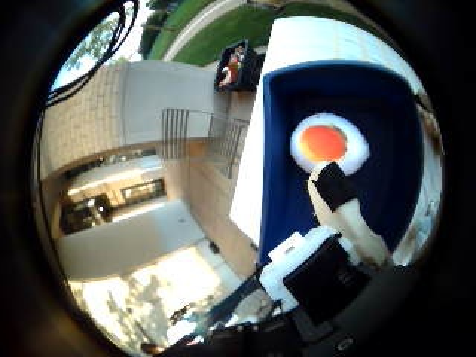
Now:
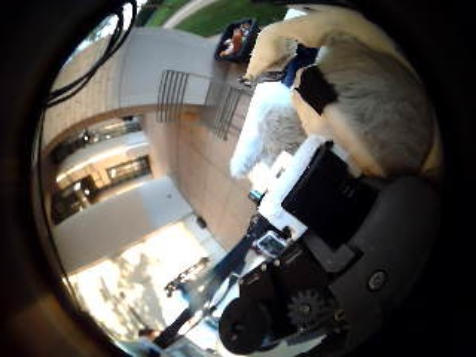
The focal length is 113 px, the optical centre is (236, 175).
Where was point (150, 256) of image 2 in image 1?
[161, 279]
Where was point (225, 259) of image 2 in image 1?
[229, 296]
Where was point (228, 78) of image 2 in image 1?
[231, 107]
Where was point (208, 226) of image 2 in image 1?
[221, 252]
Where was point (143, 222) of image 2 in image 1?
[155, 245]
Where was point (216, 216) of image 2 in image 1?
[228, 242]
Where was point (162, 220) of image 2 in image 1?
[175, 244]
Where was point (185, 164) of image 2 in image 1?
[196, 190]
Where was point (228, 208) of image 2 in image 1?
[239, 236]
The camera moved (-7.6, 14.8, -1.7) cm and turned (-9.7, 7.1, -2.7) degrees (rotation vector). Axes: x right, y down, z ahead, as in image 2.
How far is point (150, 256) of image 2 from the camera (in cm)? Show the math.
In image 1: (161, 279)
Lens distortion: too large to triangulate
Depth by eye ≈ 189.6 cm
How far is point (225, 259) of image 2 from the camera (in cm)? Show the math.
In image 1: (229, 296)
Lens distortion: too large to triangulate
Depth by eye ≈ 63.9 cm
